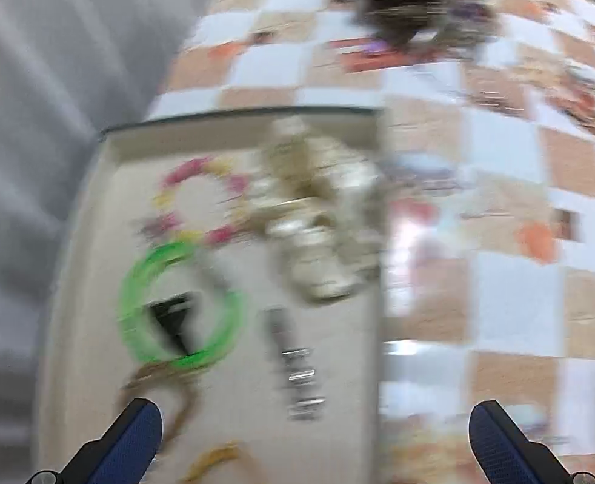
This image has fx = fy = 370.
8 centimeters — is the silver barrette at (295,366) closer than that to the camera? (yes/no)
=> No.
